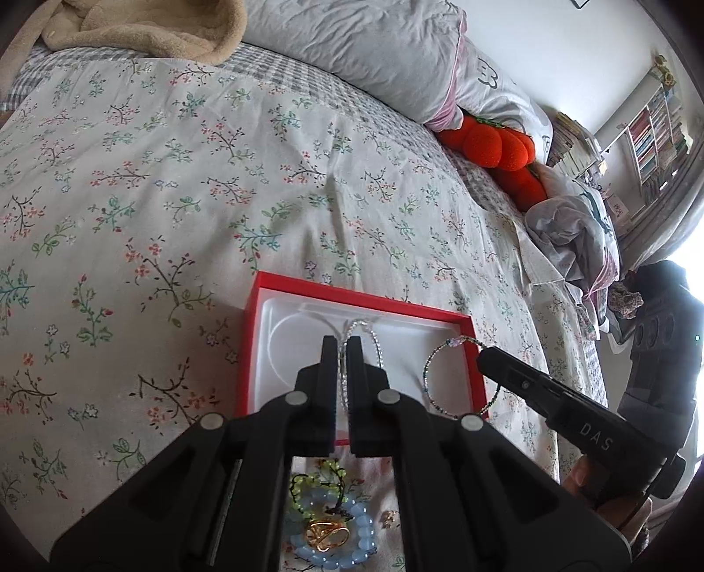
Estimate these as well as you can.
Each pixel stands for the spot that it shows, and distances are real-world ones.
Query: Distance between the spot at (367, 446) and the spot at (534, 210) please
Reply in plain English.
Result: The distance is about 798 mm.
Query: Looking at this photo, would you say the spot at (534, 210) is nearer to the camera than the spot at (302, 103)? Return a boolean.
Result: False
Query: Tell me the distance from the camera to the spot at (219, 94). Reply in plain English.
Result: The spot at (219, 94) sits about 261 mm away.
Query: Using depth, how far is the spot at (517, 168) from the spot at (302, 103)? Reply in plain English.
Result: 683 mm
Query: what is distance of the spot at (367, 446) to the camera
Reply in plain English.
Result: Roughly 65 mm.
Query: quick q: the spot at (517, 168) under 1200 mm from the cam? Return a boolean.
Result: True
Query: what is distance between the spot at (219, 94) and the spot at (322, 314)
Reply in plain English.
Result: roughly 305 mm
